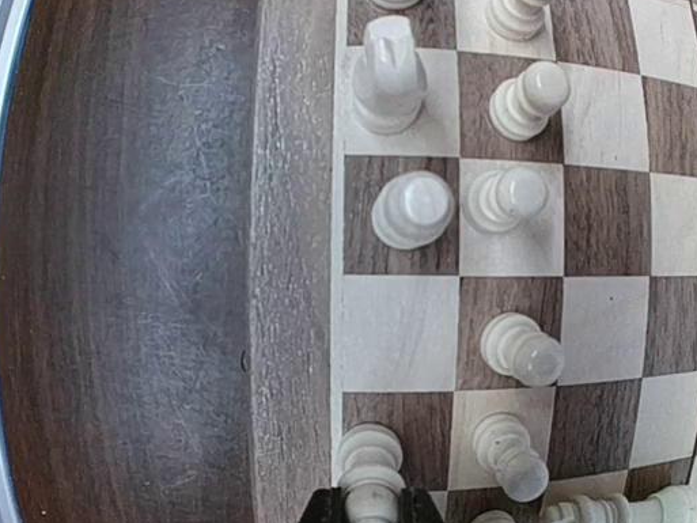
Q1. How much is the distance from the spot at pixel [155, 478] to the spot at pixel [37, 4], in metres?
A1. About 0.192 metres

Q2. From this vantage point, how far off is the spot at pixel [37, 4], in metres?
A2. About 0.139 metres

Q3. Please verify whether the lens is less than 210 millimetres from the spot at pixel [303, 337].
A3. Yep

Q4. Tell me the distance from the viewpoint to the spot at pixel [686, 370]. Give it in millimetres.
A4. About 115 millimetres

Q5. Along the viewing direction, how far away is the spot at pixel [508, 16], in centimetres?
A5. About 10.6 centimetres

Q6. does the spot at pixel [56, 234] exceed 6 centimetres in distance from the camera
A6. Yep

